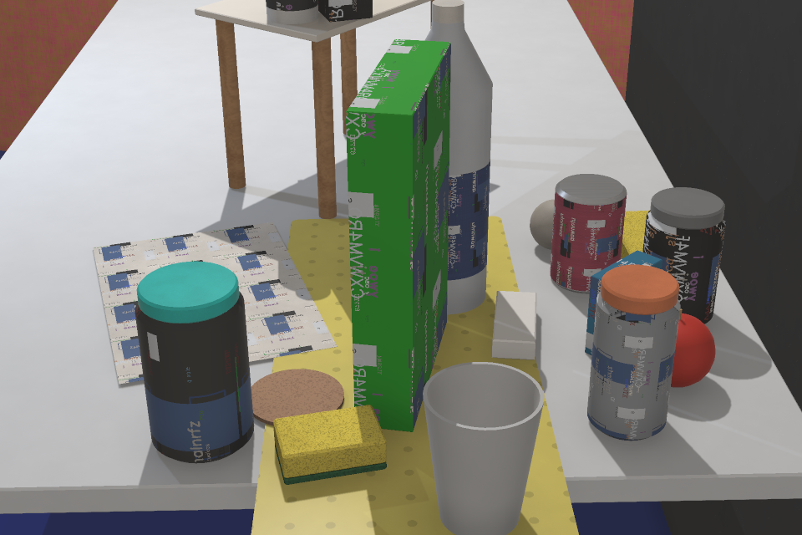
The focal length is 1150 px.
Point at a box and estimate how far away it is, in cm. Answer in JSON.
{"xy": [399, 226], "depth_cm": 91.3}
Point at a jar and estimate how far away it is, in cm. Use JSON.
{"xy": [195, 361], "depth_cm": 91.9}
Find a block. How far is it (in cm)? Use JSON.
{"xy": [515, 325], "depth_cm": 112.3}
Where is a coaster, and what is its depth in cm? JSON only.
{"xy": [295, 394], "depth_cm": 104.9}
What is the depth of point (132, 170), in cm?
153.1
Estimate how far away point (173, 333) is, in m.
0.906
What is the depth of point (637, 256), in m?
1.117
